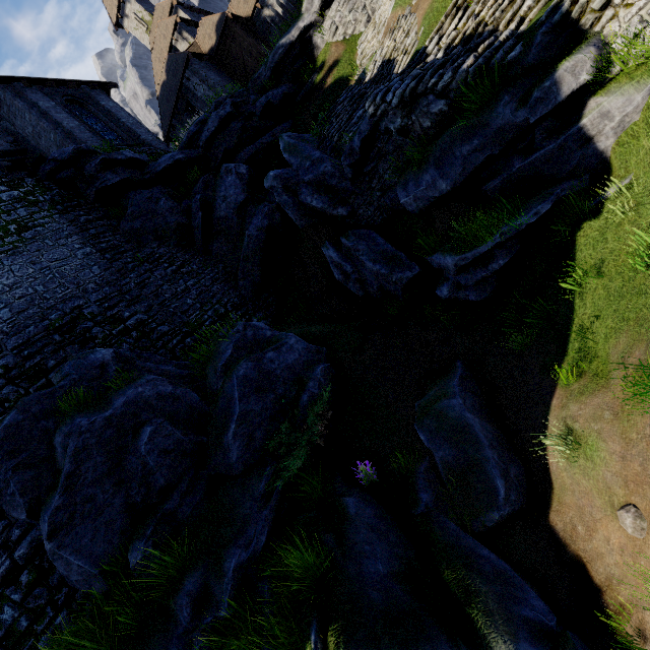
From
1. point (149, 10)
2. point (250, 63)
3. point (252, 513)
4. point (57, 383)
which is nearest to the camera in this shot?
point (252, 513)

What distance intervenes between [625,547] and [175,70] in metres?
33.9

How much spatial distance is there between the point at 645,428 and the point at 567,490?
1.80m

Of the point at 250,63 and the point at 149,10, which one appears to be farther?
the point at 149,10

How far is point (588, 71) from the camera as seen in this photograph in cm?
519

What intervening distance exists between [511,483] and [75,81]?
28.1 m

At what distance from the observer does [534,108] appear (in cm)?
573

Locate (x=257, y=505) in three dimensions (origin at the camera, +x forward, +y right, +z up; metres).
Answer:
(6.64, -1.38, -3.69)

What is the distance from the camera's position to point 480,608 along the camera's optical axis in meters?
4.38

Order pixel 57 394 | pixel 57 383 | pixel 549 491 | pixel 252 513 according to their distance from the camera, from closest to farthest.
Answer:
pixel 549 491
pixel 252 513
pixel 57 394
pixel 57 383

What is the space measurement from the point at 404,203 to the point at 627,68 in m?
5.05

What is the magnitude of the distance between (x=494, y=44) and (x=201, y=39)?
29.3m

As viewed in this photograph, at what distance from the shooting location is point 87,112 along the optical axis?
19359 millimetres

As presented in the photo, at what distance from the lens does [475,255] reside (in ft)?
23.4

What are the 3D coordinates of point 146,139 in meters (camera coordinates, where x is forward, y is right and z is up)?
(20.08, -11.01, 11.45)

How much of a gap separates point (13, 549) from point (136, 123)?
22.5 m

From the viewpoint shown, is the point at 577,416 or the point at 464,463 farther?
the point at 464,463

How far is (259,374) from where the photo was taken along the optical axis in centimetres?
866

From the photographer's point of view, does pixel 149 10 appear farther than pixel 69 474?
Yes

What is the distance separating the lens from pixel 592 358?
17.6 ft

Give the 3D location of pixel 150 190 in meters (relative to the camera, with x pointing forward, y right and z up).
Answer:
(16.31, -8.74, 6.75)

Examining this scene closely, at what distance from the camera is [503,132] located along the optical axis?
6.26 metres

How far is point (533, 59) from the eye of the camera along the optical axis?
5.92 meters
